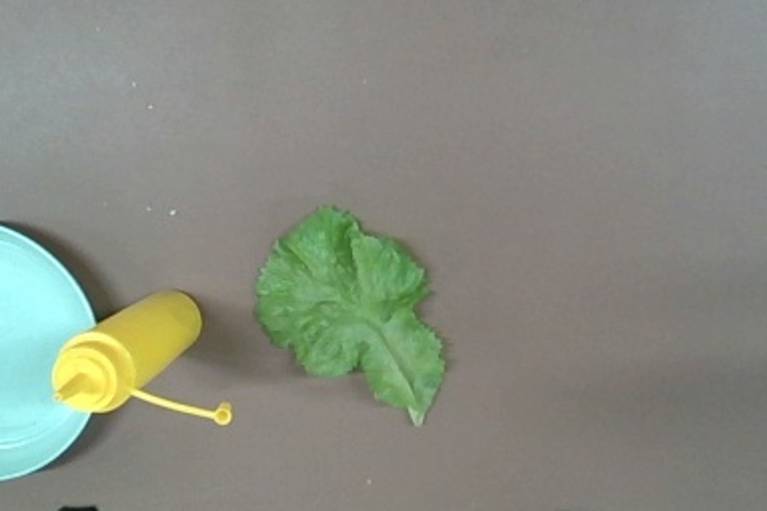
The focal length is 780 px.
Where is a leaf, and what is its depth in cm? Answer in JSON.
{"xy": [349, 309], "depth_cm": 55.6}
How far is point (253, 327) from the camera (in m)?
0.575
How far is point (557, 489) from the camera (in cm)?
57.8
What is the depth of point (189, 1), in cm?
54.4
